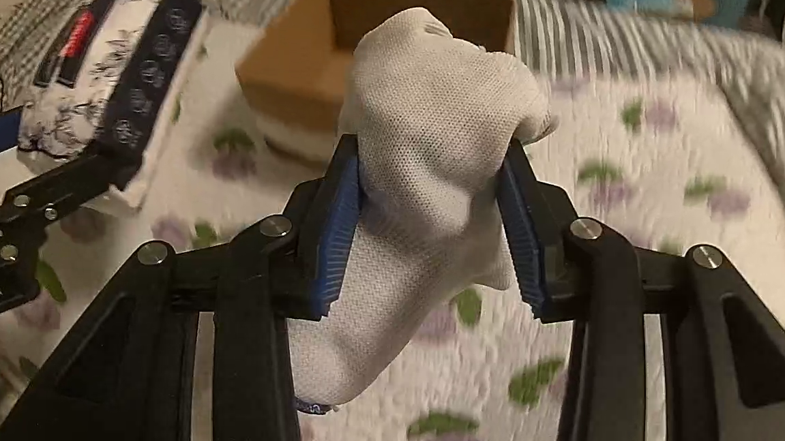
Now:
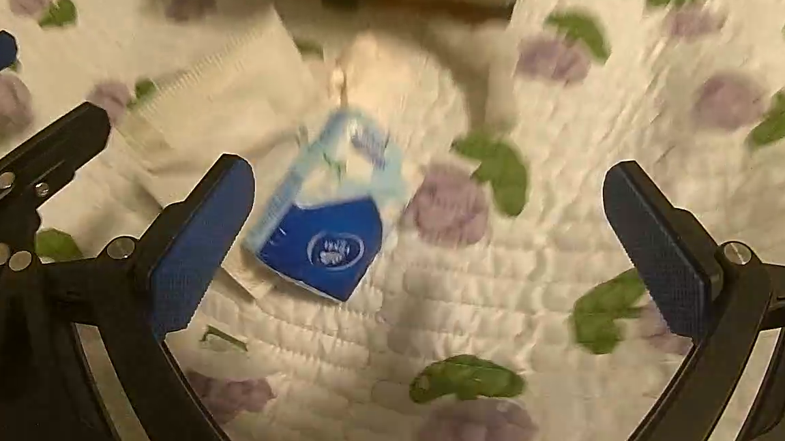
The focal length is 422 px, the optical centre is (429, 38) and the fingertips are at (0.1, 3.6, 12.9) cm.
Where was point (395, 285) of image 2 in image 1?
[397, 368]
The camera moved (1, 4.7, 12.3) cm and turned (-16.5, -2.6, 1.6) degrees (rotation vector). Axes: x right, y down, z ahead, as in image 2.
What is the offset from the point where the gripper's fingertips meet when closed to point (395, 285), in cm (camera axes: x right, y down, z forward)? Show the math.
In image 1: (397, 368)
Lens distortion: too large to triangulate
Estimated depth ≈ 16.7 cm
Right of the camera ≈ -1.6 cm
Down from the camera ≈ 11.2 cm
Offset = (right, down, depth) − fingertips = (-1.6, 11.2, 16.7) − (0.1, 3.6, 12.9) = (-1.7, 7.6, 3.8) cm
Between the fingers? no
